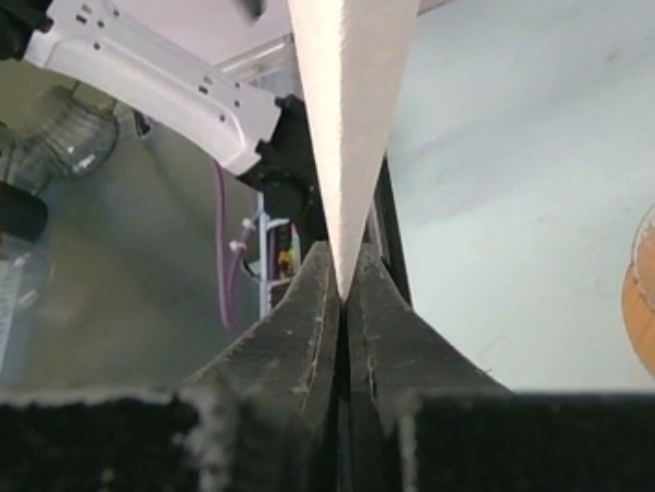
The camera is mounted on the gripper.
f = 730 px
Point (435, 169) has a depth from the camera of 70.1 cm.
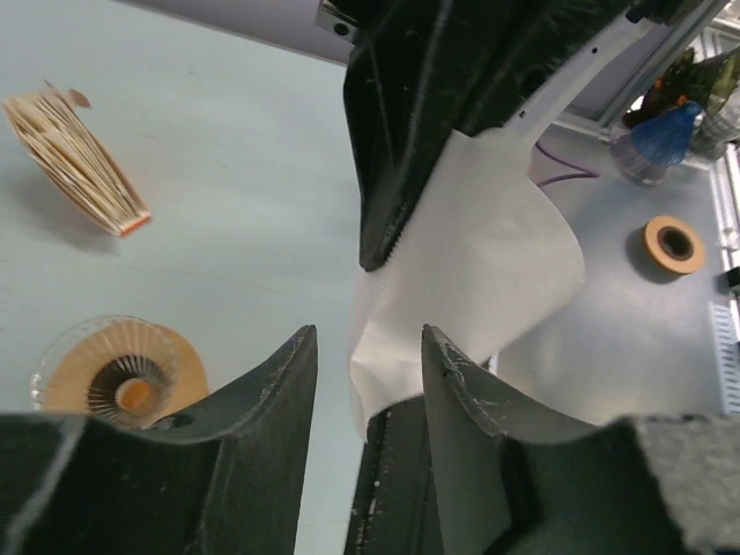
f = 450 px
Point (239, 352) has a depth from the camera of 53.8 cm.
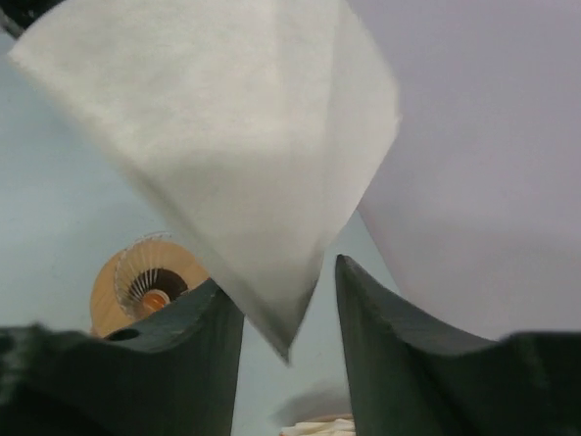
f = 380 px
Point (37, 146) has a depth from the camera of 53.1 cm.
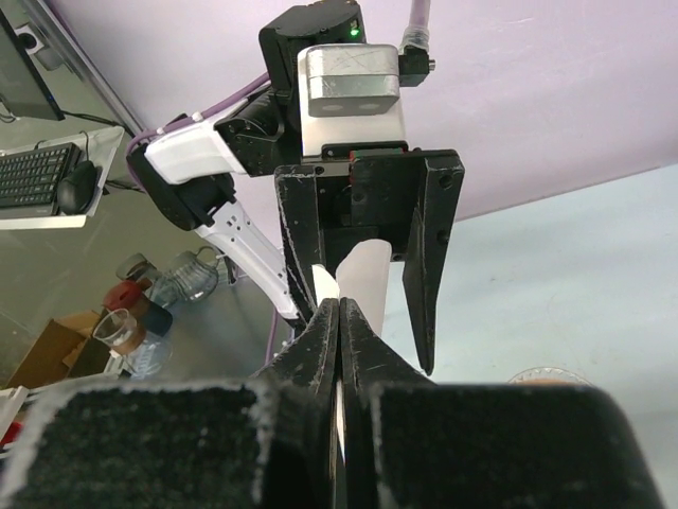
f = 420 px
Point (65, 341) has a depth from the camera of 131.6 cm.
